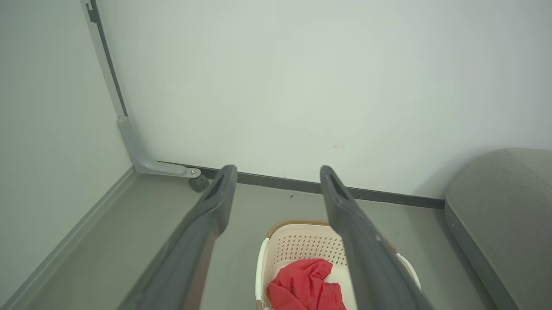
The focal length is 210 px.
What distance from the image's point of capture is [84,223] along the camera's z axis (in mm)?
498

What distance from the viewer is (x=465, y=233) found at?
22.34 inches

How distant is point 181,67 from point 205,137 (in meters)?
0.208

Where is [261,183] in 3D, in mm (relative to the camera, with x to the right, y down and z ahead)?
(-61, 68, 749)

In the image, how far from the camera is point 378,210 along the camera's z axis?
72.3cm

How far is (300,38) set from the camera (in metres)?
0.471

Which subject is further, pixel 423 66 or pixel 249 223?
pixel 249 223

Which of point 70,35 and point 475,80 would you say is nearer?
point 70,35

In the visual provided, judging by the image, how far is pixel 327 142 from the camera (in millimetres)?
634

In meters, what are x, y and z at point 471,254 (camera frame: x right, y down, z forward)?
(0.541, 0.252, 0.554)

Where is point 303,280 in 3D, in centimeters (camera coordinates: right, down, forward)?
(5.6, 25.2, 44.6)

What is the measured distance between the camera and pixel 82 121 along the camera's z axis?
457 mm

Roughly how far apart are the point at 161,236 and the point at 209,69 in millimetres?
470

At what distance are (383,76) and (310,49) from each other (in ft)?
0.631

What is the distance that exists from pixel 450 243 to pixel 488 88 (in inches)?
18.46

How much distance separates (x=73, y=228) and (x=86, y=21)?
478mm

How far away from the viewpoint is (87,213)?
1.663 ft

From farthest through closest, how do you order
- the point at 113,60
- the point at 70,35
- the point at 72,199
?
1. the point at 113,60
2. the point at 72,199
3. the point at 70,35

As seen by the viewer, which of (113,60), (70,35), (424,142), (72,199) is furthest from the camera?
(424,142)

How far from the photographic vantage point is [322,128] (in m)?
0.605

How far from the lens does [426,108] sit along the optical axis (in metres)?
0.542

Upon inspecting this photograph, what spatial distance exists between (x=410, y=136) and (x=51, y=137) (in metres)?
0.872

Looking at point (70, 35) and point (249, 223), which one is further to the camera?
point (249, 223)
